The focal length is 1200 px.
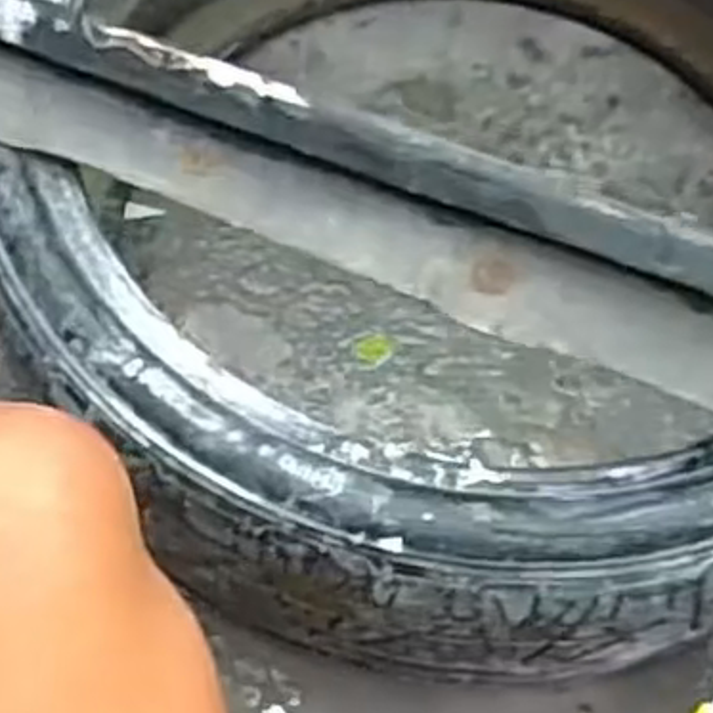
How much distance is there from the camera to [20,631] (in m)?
0.364

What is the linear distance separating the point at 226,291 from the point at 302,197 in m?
0.287

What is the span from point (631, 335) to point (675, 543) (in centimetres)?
10.1

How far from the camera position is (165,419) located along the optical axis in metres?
0.578

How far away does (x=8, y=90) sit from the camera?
649 mm

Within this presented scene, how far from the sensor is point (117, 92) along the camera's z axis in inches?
25.24

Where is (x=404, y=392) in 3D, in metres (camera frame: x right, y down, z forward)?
(0.034, 0.026, 0.857)

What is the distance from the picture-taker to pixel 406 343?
0.875m

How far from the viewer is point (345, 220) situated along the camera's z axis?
1.996ft

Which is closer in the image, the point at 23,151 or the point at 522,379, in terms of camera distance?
the point at 23,151

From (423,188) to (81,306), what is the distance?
7.10 inches

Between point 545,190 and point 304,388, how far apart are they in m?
0.325

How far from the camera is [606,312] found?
1.909 feet

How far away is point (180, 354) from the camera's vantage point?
0.591 meters

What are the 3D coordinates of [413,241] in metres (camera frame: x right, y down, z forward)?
(0.028, -0.057, 0.602)

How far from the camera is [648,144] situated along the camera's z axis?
3.127 ft

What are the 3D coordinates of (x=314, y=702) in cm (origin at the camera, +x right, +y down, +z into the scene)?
(-2.8, 22.5, 77.3)

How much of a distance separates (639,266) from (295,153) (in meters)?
0.179

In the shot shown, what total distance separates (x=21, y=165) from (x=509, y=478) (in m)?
0.303
